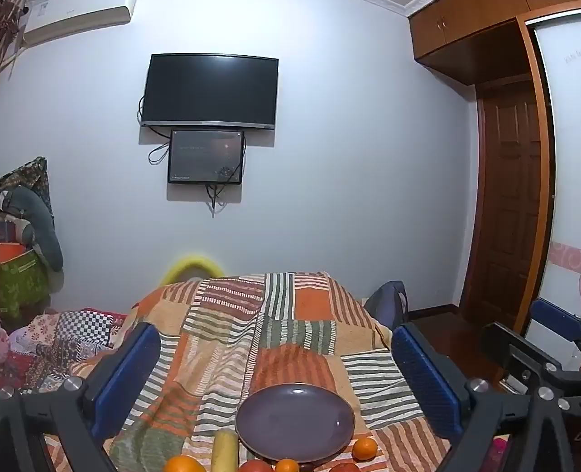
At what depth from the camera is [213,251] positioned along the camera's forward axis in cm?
151.8

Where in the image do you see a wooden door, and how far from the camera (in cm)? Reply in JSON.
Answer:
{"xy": [507, 207], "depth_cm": 162.3}

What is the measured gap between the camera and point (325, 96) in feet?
5.018

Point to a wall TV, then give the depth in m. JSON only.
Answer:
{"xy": [210, 92], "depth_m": 1.293}

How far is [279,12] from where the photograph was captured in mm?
1346

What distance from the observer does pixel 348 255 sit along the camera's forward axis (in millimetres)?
1750

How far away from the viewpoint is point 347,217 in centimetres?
170.1

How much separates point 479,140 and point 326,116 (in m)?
1.388

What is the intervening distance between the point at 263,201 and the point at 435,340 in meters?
1.553

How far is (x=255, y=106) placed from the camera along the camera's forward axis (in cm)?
137.4

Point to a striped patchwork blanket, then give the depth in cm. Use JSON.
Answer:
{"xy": [276, 338], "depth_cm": 65.3}

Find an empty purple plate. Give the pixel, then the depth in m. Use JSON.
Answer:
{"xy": [295, 422], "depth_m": 0.384}

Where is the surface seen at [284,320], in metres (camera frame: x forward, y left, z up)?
(0.733, 0.016, -0.229)

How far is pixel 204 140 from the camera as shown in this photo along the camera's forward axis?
132.6cm

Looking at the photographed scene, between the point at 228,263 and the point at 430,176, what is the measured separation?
5.042ft

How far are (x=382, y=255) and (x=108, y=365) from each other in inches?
74.24

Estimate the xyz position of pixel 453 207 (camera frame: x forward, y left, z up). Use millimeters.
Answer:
(1953, -1305, 236)

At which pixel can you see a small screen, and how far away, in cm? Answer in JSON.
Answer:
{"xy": [206, 157], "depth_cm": 134.5}

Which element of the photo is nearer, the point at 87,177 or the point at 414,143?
the point at 87,177

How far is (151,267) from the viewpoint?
1431 mm

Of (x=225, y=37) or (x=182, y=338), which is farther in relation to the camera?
(x=225, y=37)

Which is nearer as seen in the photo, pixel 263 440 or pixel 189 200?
pixel 263 440
